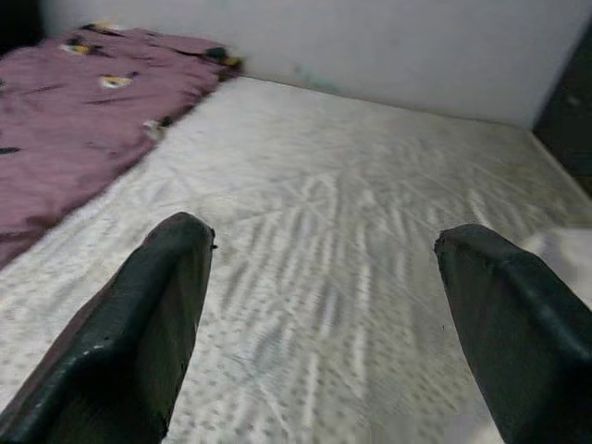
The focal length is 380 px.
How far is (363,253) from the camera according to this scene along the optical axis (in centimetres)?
65.3

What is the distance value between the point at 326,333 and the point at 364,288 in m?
0.113

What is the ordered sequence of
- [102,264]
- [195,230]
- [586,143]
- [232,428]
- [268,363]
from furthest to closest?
[586,143]
[102,264]
[268,363]
[232,428]
[195,230]

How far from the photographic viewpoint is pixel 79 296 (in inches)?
20.06

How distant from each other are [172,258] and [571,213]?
40.28 inches

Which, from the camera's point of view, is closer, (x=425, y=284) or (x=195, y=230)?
(x=195, y=230)

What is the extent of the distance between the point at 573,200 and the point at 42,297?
1.093 metres

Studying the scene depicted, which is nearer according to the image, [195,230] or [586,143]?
[195,230]

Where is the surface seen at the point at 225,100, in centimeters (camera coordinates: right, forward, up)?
(-20.2, 110.9, 35.2)

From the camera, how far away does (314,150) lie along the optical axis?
0.932m

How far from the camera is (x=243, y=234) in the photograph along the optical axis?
2.138ft

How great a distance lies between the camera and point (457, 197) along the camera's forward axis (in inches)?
33.34

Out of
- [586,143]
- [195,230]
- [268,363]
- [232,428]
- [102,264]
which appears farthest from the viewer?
[586,143]

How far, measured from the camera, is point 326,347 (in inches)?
19.46

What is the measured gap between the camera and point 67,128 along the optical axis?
82.7 cm

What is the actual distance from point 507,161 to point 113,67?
3.769ft

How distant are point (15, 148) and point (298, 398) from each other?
722mm

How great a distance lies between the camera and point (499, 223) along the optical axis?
2.588 feet

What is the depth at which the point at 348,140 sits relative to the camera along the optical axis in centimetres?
100.0

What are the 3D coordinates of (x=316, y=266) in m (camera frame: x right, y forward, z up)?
(0.037, 0.612, -0.076)

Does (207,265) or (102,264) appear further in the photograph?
(102,264)

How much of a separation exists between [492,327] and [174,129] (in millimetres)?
940

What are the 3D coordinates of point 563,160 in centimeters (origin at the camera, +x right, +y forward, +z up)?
(74.2, 103.0, 16.4)
